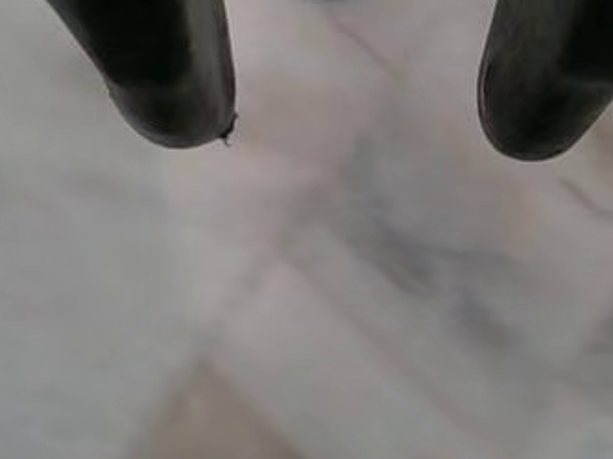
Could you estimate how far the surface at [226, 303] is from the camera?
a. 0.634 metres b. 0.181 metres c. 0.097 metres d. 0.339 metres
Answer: a
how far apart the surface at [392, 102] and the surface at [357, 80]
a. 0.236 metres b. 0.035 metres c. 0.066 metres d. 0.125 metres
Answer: b
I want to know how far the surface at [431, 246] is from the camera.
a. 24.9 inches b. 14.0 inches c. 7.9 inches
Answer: a
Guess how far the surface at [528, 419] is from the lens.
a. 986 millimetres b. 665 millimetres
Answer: b
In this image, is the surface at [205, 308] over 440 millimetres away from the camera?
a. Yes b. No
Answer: a
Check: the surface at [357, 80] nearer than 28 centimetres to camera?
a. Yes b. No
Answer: b
